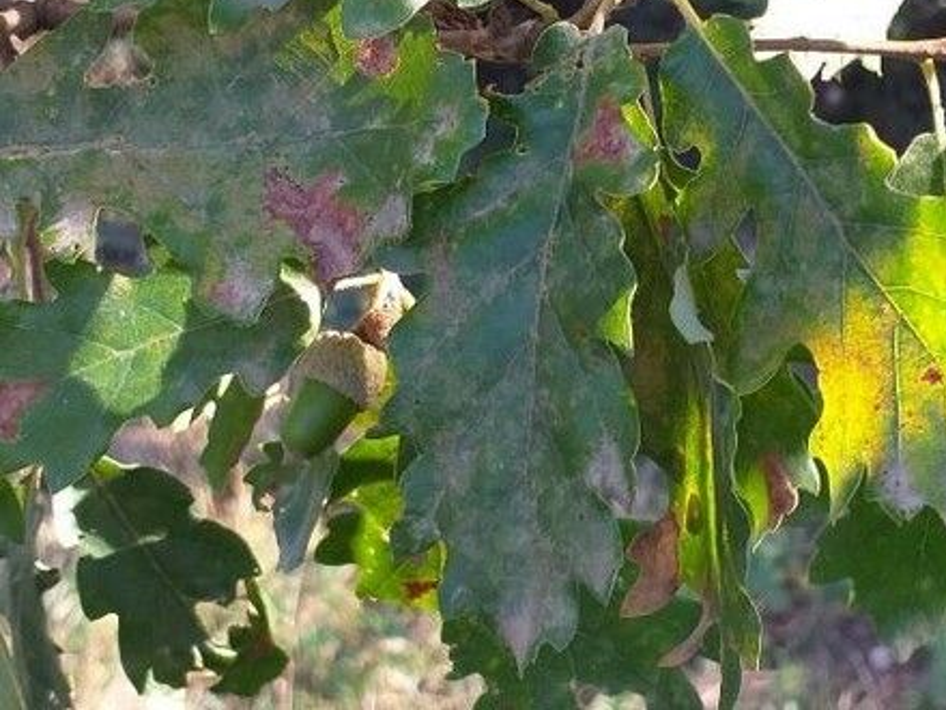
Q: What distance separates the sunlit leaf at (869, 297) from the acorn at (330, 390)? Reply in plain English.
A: From the sunlit leaf at (869, 297) to the acorn at (330, 390) it is 93 millimeters.
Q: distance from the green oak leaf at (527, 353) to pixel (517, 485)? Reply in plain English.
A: The vector from the green oak leaf at (527, 353) to pixel (517, 485) has a length of 18 millimeters.
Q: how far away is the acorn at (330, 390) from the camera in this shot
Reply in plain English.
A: Relative to the camera, the acorn at (330, 390) sits at a depth of 402 millimeters.
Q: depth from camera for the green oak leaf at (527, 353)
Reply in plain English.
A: Relative to the camera, the green oak leaf at (527, 353) sits at a depth of 351 millimeters.
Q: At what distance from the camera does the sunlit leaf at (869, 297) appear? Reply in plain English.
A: The sunlit leaf at (869, 297) has a depth from the camera of 364 millimeters.
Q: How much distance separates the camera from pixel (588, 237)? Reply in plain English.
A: Pixel (588, 237) has a depth from the camera of 353 millimeters.
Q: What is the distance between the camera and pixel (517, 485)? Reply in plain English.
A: The camera's distance to pixel (517, 485) comes out to 350 millimeters.
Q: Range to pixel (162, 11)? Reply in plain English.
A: From the viewpoint of this photo, pixel (162, 11) is 363 millimeters away.
